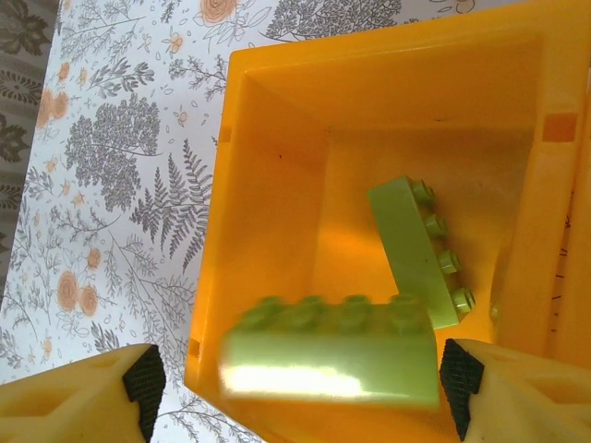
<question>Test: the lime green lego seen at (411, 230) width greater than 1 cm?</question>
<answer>yes</answer>
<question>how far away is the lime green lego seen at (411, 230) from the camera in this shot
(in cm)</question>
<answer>~14.9 cm</answer>
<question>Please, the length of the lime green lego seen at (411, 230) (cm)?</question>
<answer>~6.3 cm</answer>
